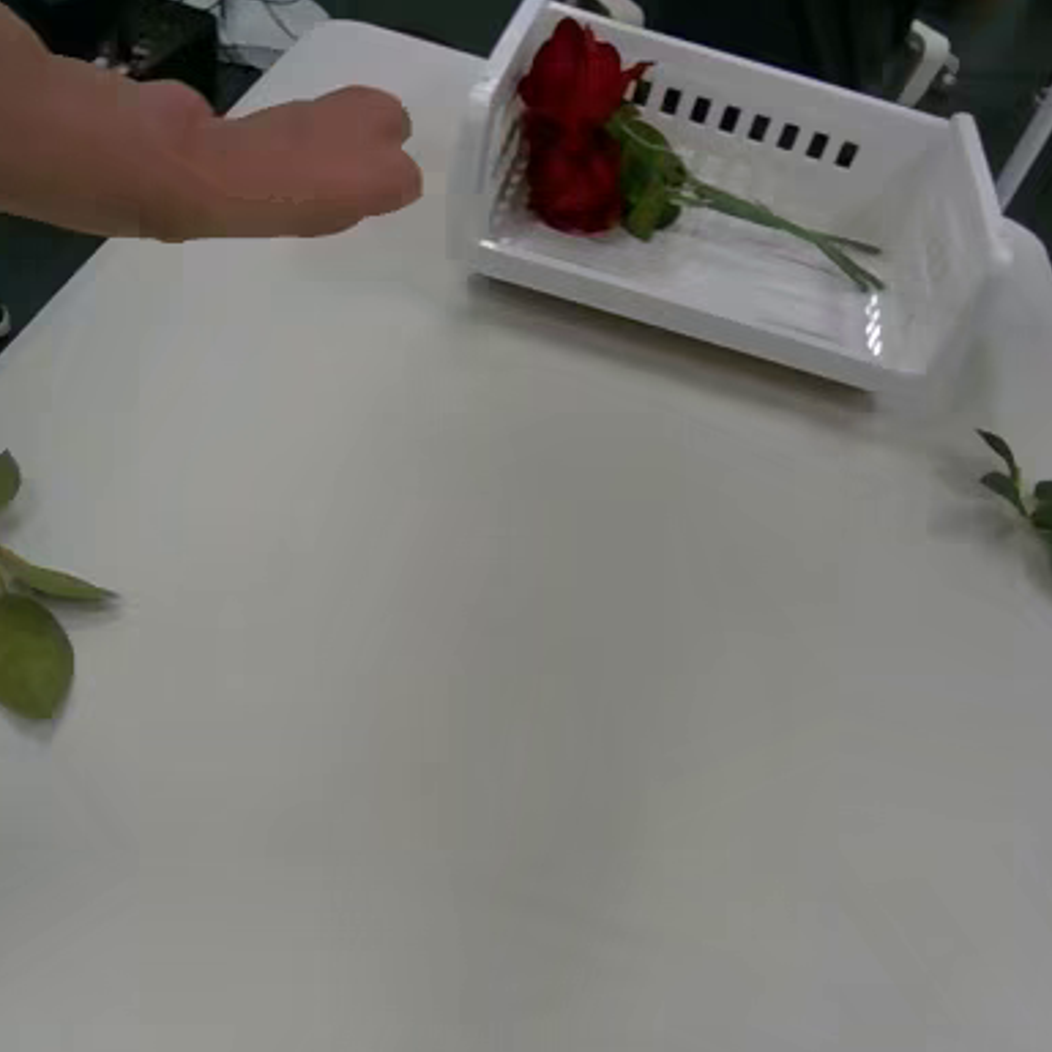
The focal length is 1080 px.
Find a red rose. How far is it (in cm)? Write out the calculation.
Pixel: (566, 187)
Edge pixels: (528, 181), (618, 181)
Apparent span = 618 - 528 = 90 px
Real span ≈ 6.8 cm
Distance = focal length * real span / apparent span = 1080 * 6.8 / 90 = 81.6 cm
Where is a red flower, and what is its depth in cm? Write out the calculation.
Pixel: (575, 77)
Edge pixels: (539, 55), (618, 108)
Apparent span = sqrt((618 - 539)^2 + (108 - 55)^2) = 95 px
Real span ≈ 6.8 cm
Distance = focal length * real span / apparent span = 1080 * 6.8 / 95 = 77.3 cm
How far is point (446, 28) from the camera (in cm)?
299.8
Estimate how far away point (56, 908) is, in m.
0.415
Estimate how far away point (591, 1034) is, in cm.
42.4
